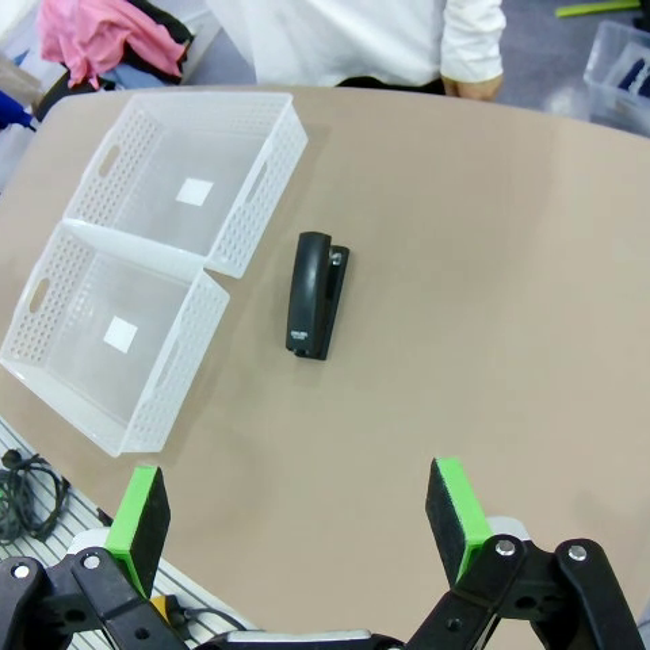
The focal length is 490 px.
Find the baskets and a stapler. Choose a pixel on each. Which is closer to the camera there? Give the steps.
Baskets: at (75, 367), depth ≈ 62.7 cm
Stapler: at (313, 293), depth ≈ 44.7 cm
Depths: 44.7 < 62.7
Answer: stapler
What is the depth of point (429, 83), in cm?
65.6
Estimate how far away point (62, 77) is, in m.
2.05
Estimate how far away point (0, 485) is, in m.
0.81
